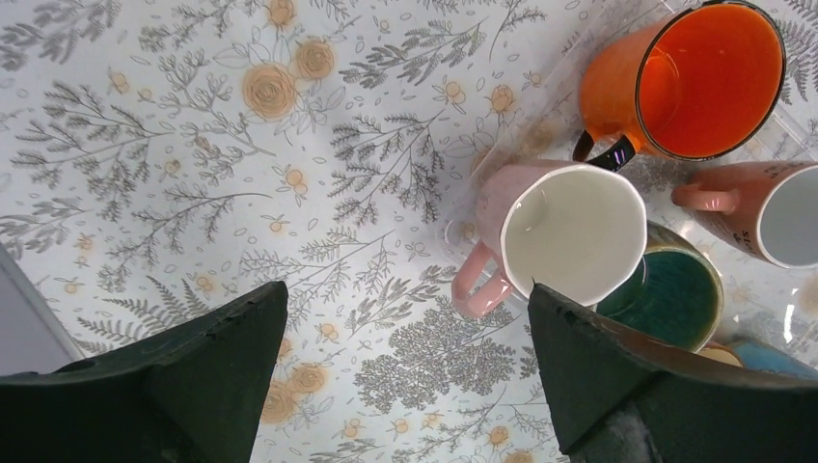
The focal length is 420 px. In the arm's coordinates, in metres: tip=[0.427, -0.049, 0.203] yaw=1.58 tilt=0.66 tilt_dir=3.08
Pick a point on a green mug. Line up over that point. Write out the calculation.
Green mug: at (666, 303)
Where the gripper would land: (395, 208)
Gap right in the picture ≈ 0.204 m
Gap up in the picture ≈ -0.066 m
Picture right, in the arm's axes = (cos(yaw), sin(yaw)) = (cos(1.58), sin(1.58)) = (-0.009, 1.000)
Picture up, in the arm's axes = (-sin(yaw), cos(yaw)) = (-1.000, -0.009)
Move = gap right · picture right + gap up · picture up = 0.204 · (-0.009, 1.000) + (-0.066) · (-1.000, -0.009) = (0.064, 0.205) m
New position = tip + move = (0.427, -0.049) + (0.064, 0.205) = (0.491, 0.156) m
Length of the move = √(0.064² + 0.205²) = 0.215 m
Lined up already (within 0.02 m)? 0.215 ≥ 0.02, so no
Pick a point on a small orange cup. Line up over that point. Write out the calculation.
Small orange cup: at (680, 87)
Where the gripper would land: (395, 208)
Gap right in the picture ≈ 0.213 m
Gap up in the picture ≈ 0.095 m
Picture right, in the arm's axes = (cos(yaw), sin(yaw)) = (cos(1.58), sin(1.58)) = (-0.009, 1.000)
Picture up, in the arm's axes = (-sin(yaw), cos(yaw)) = (-1.000, -0.009)
Move = gap right · picture right + gap up · picture up = 0.213 · (-0.009, 1.000) + 0.095 · (-1.000, -0.009) = (-0.097, 0.212) m
New position = tip + move = (0.427, -0.049) + (-0.097, 0.212) = (0.330, 0.163) m
Length of the move = √((-0.097)² + 0.212²) = 0.233 m
Lined up already (within 0.02 m)? 0.233 ≥ 0.02, so no
